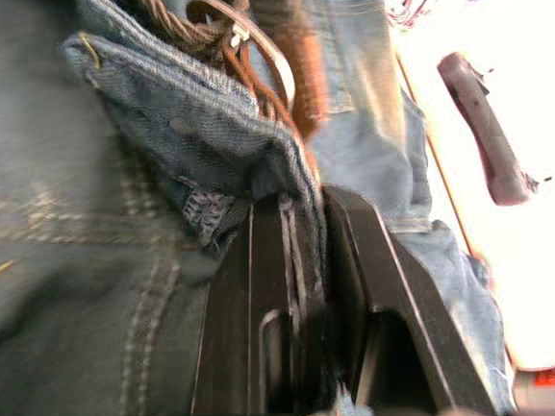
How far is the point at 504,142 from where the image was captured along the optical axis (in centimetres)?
48.2

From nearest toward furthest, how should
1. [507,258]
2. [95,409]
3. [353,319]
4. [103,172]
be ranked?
[353,319] → [95,409] → [103,172] → [507,258]

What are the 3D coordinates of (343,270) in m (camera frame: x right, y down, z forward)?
(0.012, 0.011, 0.068)

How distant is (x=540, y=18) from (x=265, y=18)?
0.575m

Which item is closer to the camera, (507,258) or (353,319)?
(353,319)

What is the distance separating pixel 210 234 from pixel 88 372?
0.046 m

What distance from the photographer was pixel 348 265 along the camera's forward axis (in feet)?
0.218

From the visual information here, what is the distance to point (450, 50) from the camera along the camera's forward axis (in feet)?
1.818

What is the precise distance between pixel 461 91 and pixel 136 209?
51.0cm

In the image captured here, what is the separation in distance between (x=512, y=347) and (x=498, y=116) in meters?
0.323

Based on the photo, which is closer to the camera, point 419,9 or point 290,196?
point 290,196

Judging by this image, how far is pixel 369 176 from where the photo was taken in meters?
0.279

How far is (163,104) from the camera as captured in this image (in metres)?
0.083

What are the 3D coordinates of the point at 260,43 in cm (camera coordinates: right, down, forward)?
(-0.5, -4.3, 9.9)

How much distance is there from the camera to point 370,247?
0.222ft

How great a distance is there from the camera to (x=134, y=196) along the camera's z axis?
0.113 meters

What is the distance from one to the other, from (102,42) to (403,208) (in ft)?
0.817

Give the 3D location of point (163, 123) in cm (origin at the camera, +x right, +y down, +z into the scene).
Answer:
(-2.7, -2.0, 9.0)

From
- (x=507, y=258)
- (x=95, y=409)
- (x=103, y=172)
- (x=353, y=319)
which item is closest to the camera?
(x=353, y=319)

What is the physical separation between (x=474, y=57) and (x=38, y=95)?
0.617 metres

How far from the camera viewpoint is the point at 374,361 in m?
0.063

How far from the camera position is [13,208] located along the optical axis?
9.7 centimetres

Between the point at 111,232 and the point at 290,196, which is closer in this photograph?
the point at 290,196
